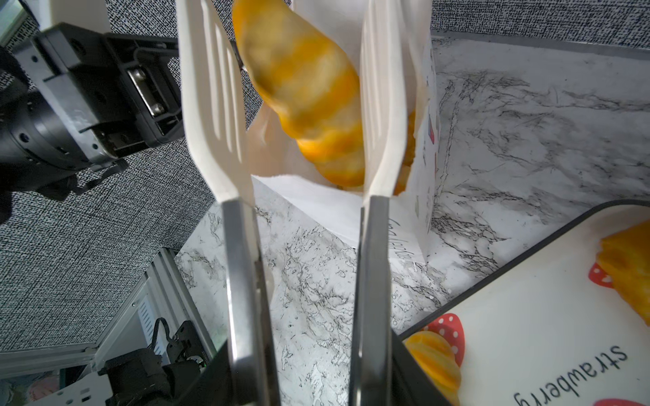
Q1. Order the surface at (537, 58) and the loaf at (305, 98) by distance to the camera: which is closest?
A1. The loaf at (305, 98) sits closer.

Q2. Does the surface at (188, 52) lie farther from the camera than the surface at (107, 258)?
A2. No

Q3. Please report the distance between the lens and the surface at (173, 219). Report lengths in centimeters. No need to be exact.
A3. It's about 59 cm away.

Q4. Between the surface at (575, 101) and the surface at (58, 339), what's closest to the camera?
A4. Closer: the surface at (575, 101)

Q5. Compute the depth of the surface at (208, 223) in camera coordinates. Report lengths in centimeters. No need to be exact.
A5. The surface at (208, 223) sits about 55 cm away.

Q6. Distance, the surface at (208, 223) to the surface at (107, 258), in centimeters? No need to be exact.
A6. It comes to 23 cm.

